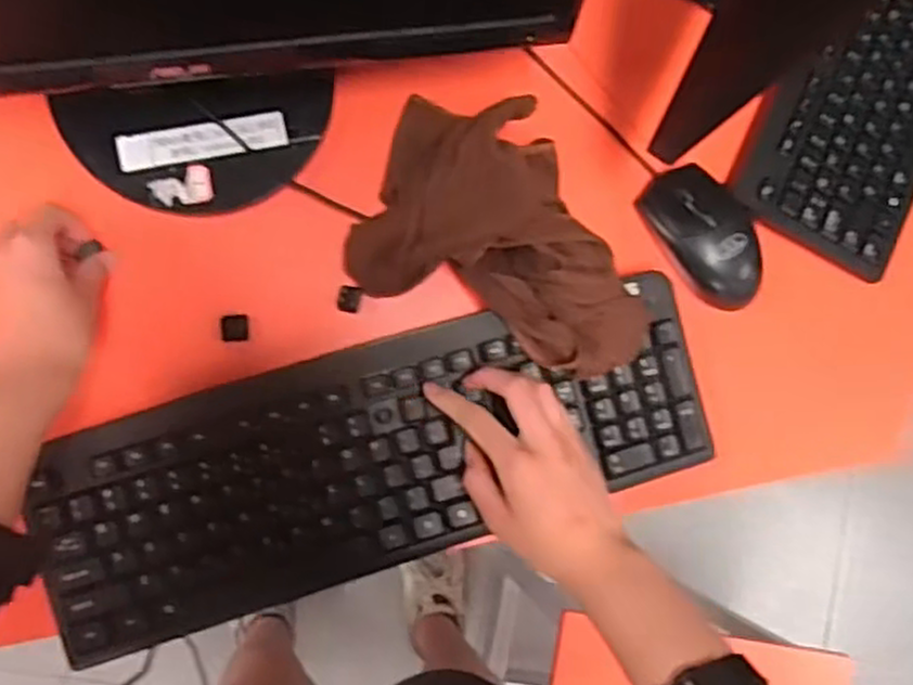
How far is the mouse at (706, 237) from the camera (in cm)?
56.9
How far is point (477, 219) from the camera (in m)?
0.467
